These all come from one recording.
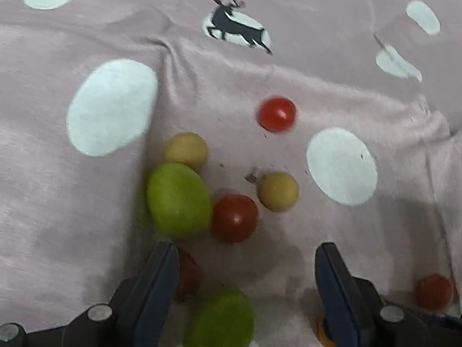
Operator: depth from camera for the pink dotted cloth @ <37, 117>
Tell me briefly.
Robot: Somewhere near 184 millimeters.
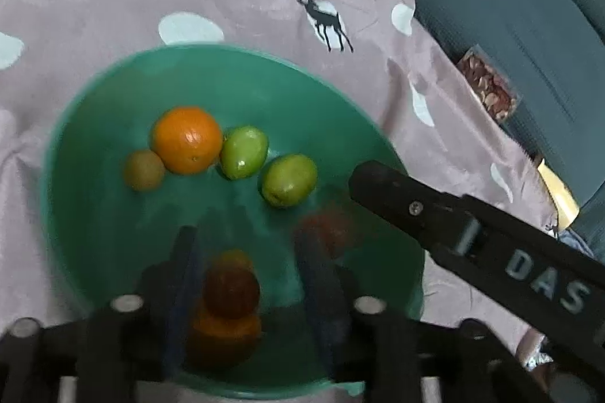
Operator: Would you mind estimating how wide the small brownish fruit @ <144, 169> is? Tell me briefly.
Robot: Around 27 millimeters across.
